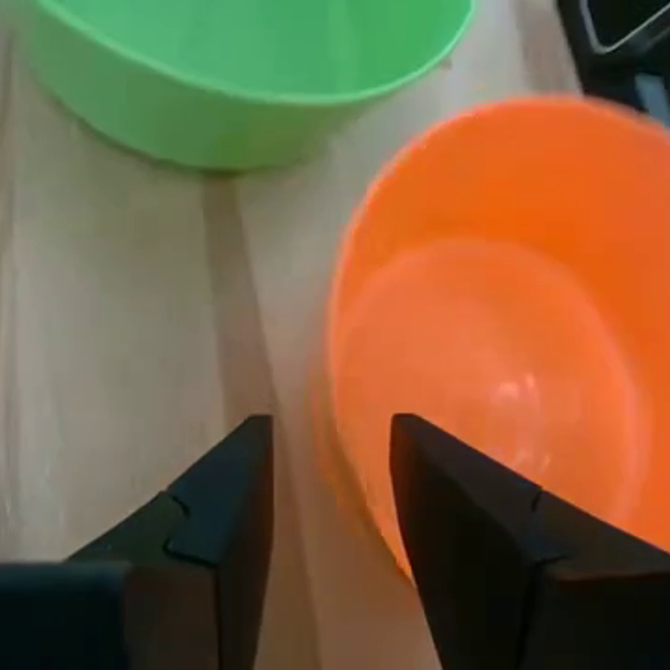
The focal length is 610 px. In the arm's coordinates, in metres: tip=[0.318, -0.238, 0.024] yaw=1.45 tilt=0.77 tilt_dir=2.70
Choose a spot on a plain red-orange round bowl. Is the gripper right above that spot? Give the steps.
Plain red-orange round bowl: at (581, 313)
Where the gripper would land: (284, 473)
Gap right in the picture ≈ 0.083 m
Gap up in the picture ≈ 0.045 m
Picture right, in the arm's axes = (cos(yaw), sin(yaw)) = (cos(1.45), sin(1.45)) = (0.121, 0.993)
Picture up, in the arm's axes = (-sin(yaw), cos(yaw)) = (-0.993, 0.121)
Move = gap right · picture right + gap up · picture up = 0.083 · (0.121, 0.993) + 0.045 · (-0.993, 0.121) = (-0.035, 0.088) m
New position = tip + move = (0.318, -0.238) + (-0.035, 0.088) = (0.283, -0.150) m
Distance to move = √((-0.035)² + 0.088²) = 0.095 m
Lined up (within 0.02 m)? 0.095 ≥ 0.02, so no
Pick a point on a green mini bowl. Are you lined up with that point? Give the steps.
Green mini bowl: at (138, 56)
Where the gripper would land: (284, 473)
Gap right in the picture ≈ -0.042 m
Gap up in the picture ≈ 0.064 m
Picture right, in the arm's axes = (cos(yaw), sin(yaw)) = (cos(1.45), sin(1.45)) = (0.121, 0.993)
Picture up, in the arm's axes = (-sin(yaw), cos(yaw)) = (-0.993, 0.121)
Move = gap right · picture right + gap up · picture up = -0.042 · (0.121, 0.993) + 0.064 · (-0.993, 0.121) = (-0.069, -0.034) m
New position = tip + move = (0.318, -0.238) + (-0.069, -0.034) = (0.249, -0.272) m
Distance to move = √((-0.069)² + (-0.034)²) = 0.077 m
Lined up (within 0.02 m)? 0.077 ≥ 0.02, so no
